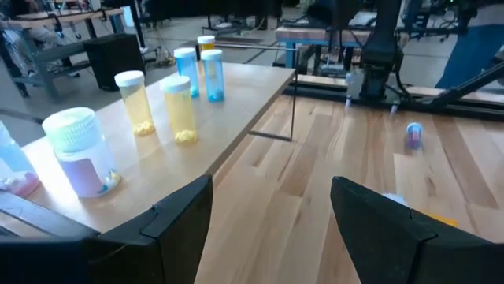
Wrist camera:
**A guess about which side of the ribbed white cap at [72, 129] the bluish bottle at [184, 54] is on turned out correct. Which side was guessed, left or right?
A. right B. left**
A.

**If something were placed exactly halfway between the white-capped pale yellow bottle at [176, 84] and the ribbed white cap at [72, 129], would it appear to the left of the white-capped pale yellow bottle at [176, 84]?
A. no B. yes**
B.

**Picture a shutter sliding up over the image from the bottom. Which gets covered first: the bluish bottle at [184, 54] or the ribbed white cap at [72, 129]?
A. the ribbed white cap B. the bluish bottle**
A.

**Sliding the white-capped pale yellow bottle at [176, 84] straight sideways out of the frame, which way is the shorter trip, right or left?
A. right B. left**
B.

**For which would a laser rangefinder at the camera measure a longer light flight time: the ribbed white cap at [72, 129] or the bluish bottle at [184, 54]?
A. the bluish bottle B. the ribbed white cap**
A.

